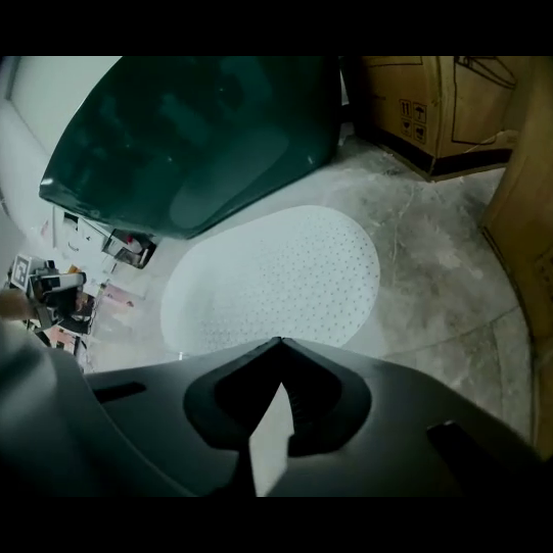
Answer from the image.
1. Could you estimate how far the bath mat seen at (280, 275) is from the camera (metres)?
0.381 m or so.
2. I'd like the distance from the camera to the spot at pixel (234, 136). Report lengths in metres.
Its depth is about 0.303 m.
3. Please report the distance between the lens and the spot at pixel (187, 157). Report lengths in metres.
Somewhere near 0.315 m.
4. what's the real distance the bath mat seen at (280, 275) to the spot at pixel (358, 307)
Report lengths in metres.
Best guess: 0.191 m.
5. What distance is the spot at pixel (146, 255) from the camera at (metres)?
Its depth is about 0.807 m.
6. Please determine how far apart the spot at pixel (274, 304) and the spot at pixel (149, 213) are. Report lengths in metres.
Close to 0.524 m.
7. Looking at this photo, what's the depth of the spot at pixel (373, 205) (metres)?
It's roughly 0.340 m from the lens.
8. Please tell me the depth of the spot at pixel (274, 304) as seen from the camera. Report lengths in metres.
About 0.359 m.
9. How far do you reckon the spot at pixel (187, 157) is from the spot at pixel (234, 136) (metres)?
roughly 0.139 m
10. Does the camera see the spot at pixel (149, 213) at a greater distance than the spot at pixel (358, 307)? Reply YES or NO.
YES.
